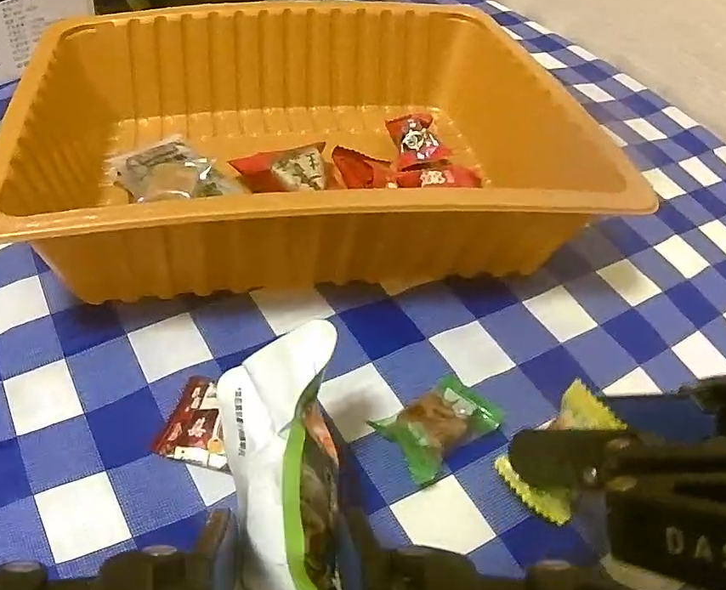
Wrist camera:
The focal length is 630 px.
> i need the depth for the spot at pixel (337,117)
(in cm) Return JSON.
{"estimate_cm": 38.7}
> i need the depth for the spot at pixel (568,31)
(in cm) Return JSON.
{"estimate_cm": 55.9}
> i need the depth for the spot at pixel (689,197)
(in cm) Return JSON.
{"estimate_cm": 38.7}
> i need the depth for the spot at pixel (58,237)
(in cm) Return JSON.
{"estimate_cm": 20.9}
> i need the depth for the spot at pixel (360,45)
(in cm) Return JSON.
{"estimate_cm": 37.6}
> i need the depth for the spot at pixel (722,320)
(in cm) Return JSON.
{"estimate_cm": 30.4}
